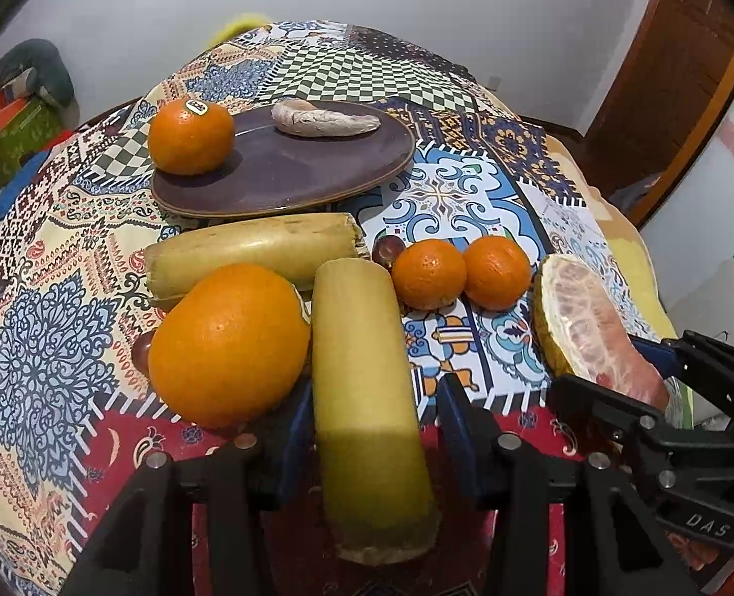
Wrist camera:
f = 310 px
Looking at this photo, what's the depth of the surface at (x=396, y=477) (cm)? 7.9
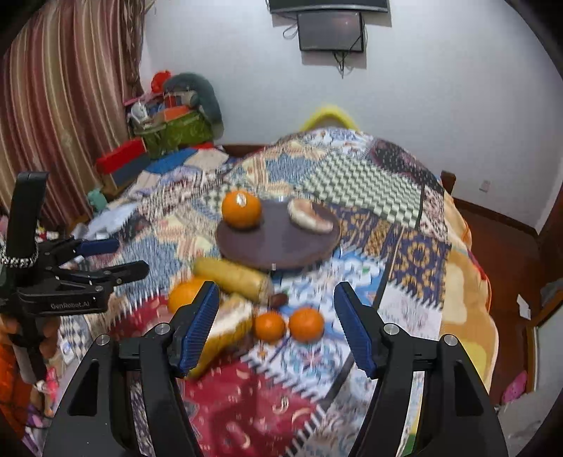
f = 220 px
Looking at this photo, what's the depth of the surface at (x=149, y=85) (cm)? 149.5
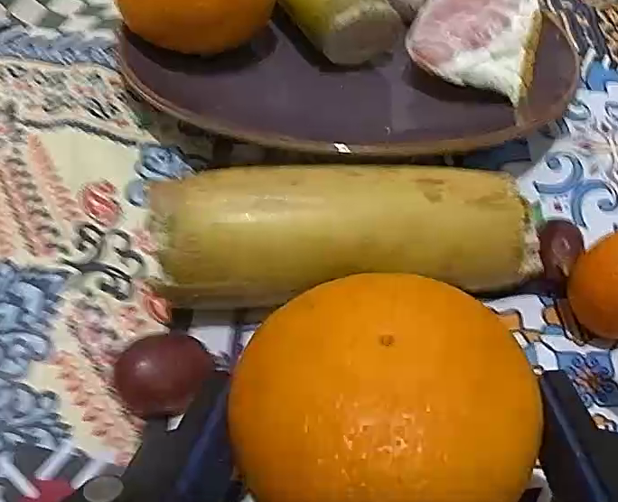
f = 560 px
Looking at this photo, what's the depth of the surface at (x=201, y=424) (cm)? 9.6
